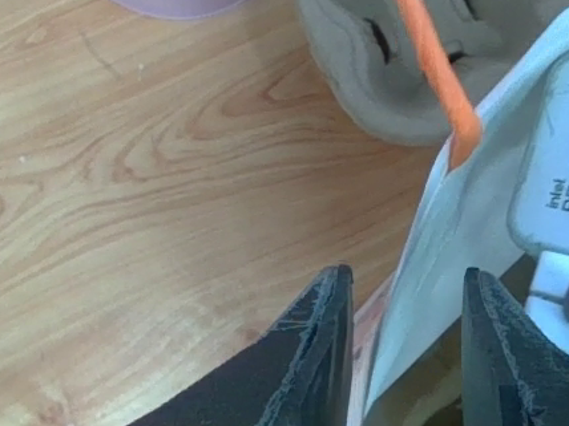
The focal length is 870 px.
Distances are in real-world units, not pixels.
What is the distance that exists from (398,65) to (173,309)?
15.0 cm

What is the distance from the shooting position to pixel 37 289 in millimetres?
402

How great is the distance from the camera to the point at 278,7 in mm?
406

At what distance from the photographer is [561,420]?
3.18 inches

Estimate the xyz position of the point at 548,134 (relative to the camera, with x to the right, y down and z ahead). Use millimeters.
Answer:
(50, -15, 157)

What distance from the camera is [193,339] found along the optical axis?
0.403 meters

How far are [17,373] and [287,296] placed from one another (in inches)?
4.81

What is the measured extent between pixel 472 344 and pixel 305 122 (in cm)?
29.7

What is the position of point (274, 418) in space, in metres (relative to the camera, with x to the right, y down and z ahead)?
(-0.001, 0.020, 0.085)

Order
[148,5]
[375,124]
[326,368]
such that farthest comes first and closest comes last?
[148,5] → [375,124] → [326,368]

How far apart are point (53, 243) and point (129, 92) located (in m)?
0.075

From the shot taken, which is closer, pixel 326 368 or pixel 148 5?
pixel 326 368

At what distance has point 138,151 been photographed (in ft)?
1.324

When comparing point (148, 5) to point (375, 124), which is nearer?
point (375, 124)

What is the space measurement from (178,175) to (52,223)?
0.193ft

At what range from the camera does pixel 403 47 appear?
1.263 feet

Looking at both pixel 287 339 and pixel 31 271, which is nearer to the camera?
pixel 287 339

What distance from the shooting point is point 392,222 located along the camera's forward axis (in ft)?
1.330

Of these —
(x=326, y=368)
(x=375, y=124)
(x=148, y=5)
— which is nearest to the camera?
(x=326, y=368)

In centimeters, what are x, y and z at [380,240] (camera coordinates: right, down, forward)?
(4.7, 1.3, 40.5)

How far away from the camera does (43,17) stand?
40.4 centimetres

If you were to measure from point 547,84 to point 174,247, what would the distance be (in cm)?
26.4

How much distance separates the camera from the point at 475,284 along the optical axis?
12.9 cm
